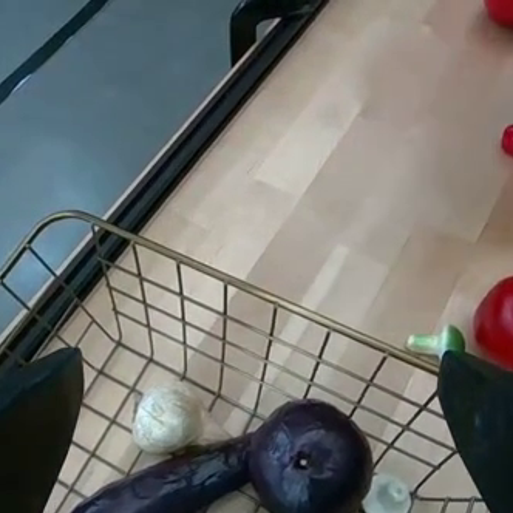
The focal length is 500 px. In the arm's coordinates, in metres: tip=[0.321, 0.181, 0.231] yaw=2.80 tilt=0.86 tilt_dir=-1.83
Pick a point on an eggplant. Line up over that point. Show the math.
Eggplant: pixel (311, 462)
Going straight down, the gripper lands at: (272, 483)
Offset right in the picture ≈ 0.021 m
Offset up in the picture ≈ 0.010 m
Picture right, in the arm's axes = (cos(yaw), sin(yaw)) = (cos(2.80), sin(2.80)) = (-0.942, 0.335)
Picture up, in the arm's axes = (-sin(yaw), cos(yaw)) = (-0.335, -0.942)
Move = offset right × picture right + offset up × picture up = 0.021 × (-0.942, 0.335) + 0.010 × (-0.335, -0.942) = (-0.023, -0.002) m
Goal = tip + move = (0.321, 0.181) + (-0.023, -0.002) = (0.298, 0.179) m
Distance to move = √((-0.023)² + (-0.002)²) = 0.023 m
Lined up before moving (within 0.02 m)? 0.023 ≥ 0.02, so no
